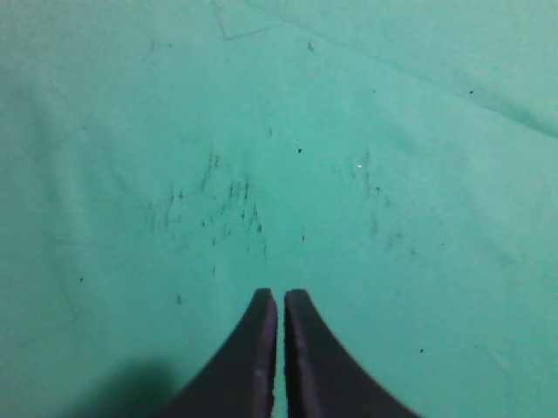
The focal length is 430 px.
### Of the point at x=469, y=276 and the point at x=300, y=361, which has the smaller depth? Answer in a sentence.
The point at x=300, y=361 is closest.

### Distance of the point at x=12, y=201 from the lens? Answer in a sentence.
It's 210 mm away.

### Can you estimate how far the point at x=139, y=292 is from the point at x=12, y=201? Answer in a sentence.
It comes to 76 mm.

